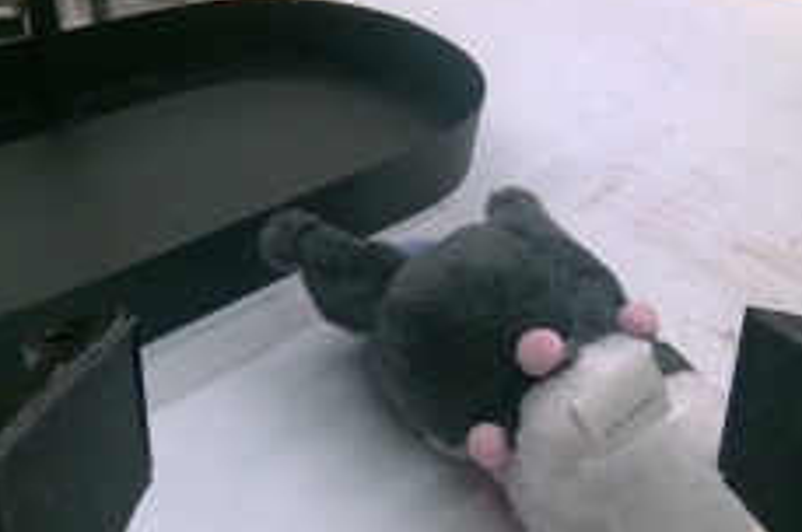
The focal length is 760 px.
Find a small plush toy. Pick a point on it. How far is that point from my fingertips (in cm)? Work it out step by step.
Where the fingertips would meet: at (432, 393), depth ≈ 11.4 cm
Small plush toy: at (523, 369), depth ≈ 16.5 cm
Ahead = object depth - fingertip depth = 16.5 - 11.4 = 5.1 cm
Right of the fingertips ≈ 2.4 cm
Down from the fingertips ≈ -0.2 cm
Total distance = sqrt(ahead^2 + right^2 + down^2) = sqrt(5.1^2 + 2.4^2 + (-0.2)^2) = 5.6 cm
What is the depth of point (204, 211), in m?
0.28
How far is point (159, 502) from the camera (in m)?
0.18
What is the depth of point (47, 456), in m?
0.08
